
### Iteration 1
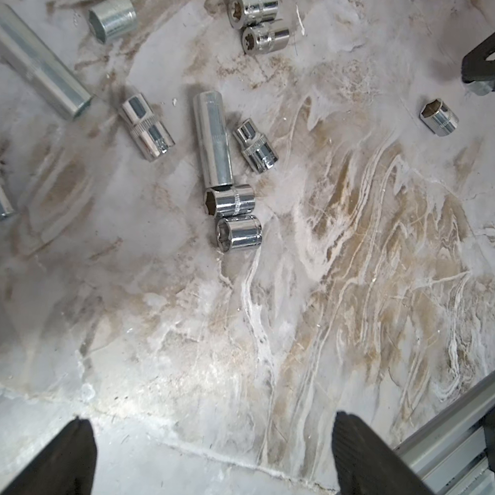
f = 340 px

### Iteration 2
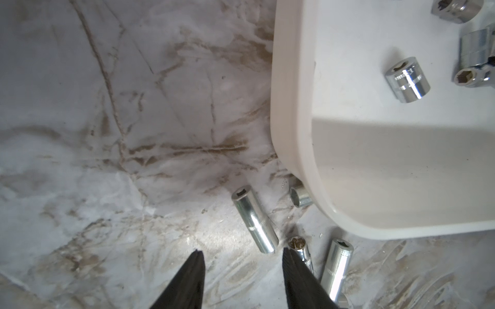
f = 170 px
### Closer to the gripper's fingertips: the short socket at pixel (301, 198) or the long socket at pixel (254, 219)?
The long socket.

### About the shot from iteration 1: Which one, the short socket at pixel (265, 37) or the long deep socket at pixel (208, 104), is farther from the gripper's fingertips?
The short socket.

